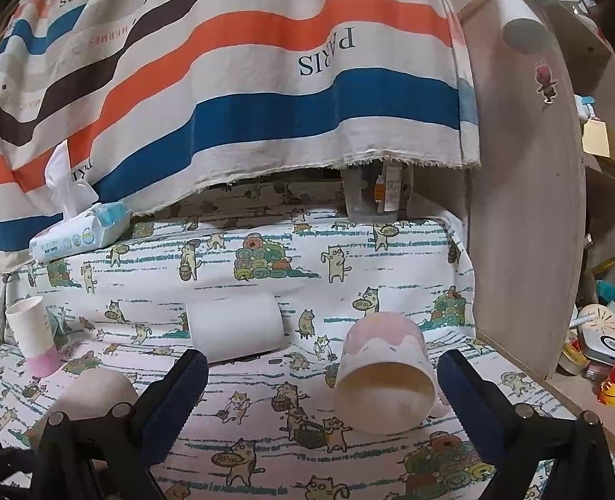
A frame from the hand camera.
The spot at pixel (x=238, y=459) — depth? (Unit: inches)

Depth: 6.5 in.

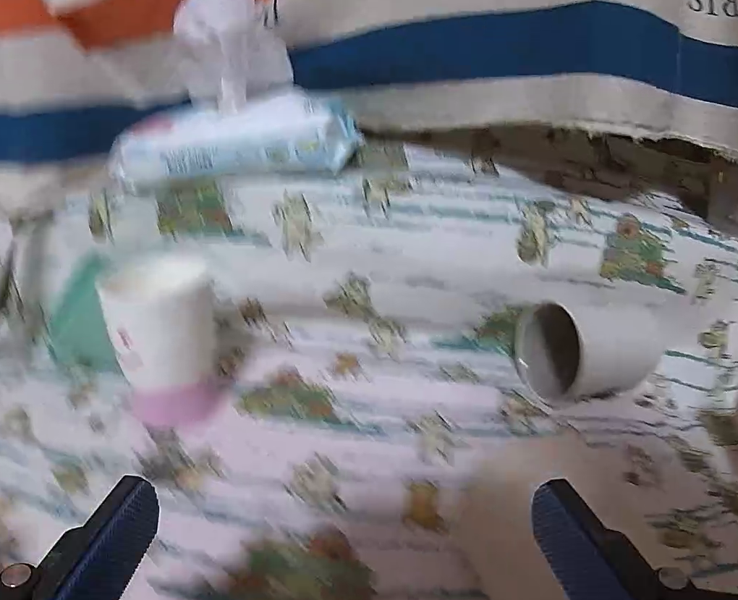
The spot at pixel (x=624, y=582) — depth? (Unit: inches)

Depth: 2.3 in.

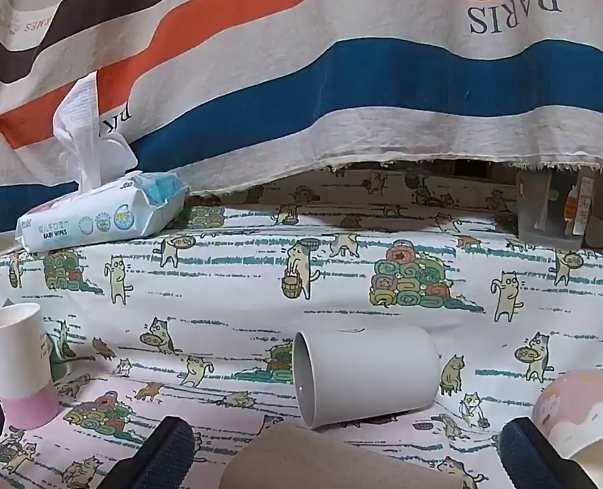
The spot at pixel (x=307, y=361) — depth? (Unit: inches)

Depth: 12.6 in.

